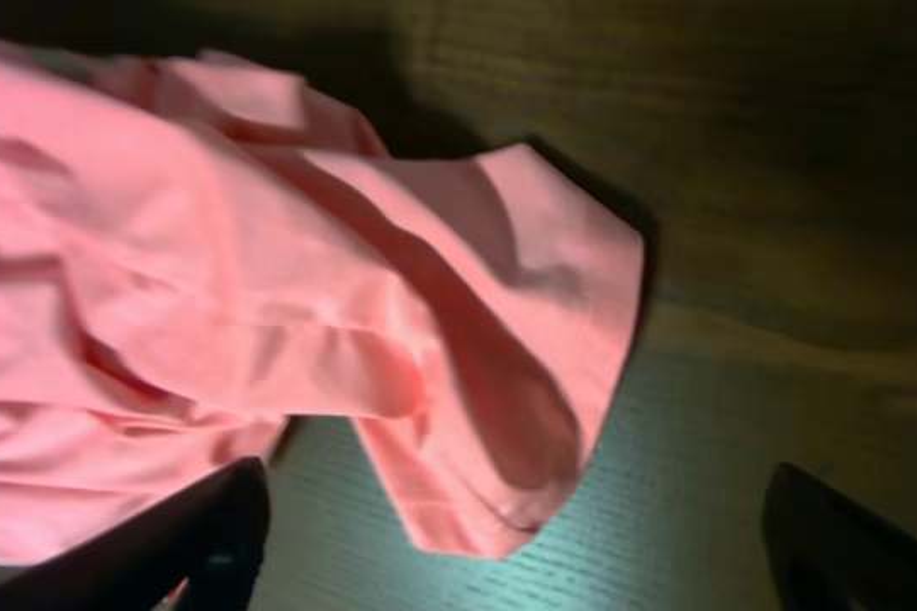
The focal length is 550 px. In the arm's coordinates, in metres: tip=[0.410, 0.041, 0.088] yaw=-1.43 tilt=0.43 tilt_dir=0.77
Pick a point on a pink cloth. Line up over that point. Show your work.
Pink cloth: at (243, 274)
Where the gripper would land: (591, 381)
Error right in the image ≈ -0.095 m
Error up in the image ≈ 0.038 m
Image right, in the arm's axes = (cos(yaw), sin(yaw)) = (cos(-1.43), sin(-1.43)) = (0.140, -0.990)
Image up, in the arm's axes = (-sin(yaw), cos(yaw)) = (0.990, 0.140)
Move = error right × image right + error up × image up = -0.095 × (0.140, -0.990) + 0.038 × (0.990, 0.140) = (0.024, 0.099) m
Goal = tip + move = (0.410, 0.041) + (0.024, 0.099) = (0.434, 0.140) m
Length of the move = √(0.024² + 0.099²) = 0.102 m
Lined up before moving (within 0.02 m)? 0.102 ≥ 0.02, so no
